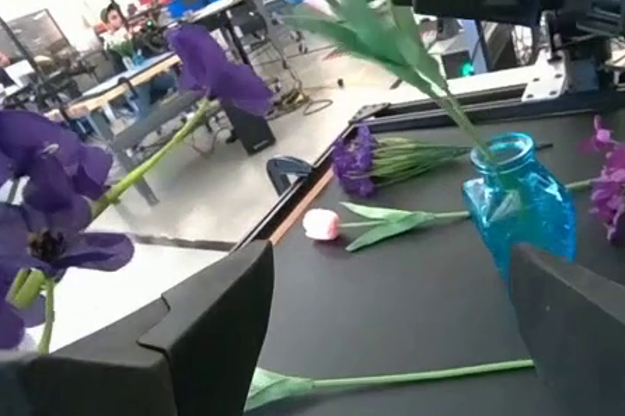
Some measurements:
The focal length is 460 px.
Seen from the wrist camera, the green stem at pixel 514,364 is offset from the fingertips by 10.4 cm right.
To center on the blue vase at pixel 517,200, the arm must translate right.
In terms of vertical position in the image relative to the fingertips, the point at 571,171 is further up.
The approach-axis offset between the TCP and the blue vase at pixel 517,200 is 21.4 cm.
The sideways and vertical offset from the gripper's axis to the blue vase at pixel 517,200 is 10.9 cm right and 6.9 cm down.
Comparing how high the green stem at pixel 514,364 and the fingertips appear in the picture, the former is lower.
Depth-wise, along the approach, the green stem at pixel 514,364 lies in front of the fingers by 16.5 cm.
